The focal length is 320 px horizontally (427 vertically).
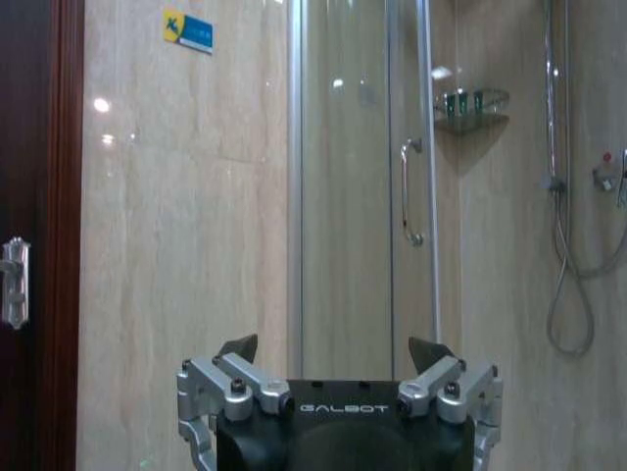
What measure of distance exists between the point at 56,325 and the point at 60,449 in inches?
6.95

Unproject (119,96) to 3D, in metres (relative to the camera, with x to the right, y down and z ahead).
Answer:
(-0.439, -0.241, 0.705)

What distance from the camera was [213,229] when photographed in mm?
795

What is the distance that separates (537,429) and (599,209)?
0.579 m

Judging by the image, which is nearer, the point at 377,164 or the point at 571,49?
the point at 377,164

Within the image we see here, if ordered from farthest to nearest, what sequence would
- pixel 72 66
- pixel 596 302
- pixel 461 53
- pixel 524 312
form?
1. pixel 461 53
2. pixel 524 312
3. pixel 596 302
4. pixel 72 66

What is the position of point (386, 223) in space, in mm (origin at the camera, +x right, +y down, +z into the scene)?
(137, -28, 644)

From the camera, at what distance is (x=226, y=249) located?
810 mm

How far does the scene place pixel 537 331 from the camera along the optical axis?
1117mm

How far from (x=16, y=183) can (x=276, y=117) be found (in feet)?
1.943

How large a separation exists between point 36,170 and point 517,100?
1479 mm

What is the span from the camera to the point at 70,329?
63.1 centimetres

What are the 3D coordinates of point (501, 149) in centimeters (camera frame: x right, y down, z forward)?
(71.3, -27.1, 124.7)

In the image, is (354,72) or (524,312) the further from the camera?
(524,312)

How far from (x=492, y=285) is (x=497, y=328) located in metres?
0.123

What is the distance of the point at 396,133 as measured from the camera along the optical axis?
2.055ft

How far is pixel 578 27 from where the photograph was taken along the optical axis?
3.512 feet

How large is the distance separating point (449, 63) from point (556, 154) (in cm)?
51.8

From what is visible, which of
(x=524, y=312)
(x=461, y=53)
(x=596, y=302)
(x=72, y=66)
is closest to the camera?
(x=72, y=66)

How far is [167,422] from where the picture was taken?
72.5 centimetres

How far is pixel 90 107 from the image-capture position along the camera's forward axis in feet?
2.223

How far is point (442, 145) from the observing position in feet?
4.321

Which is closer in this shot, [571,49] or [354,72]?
[354,72]
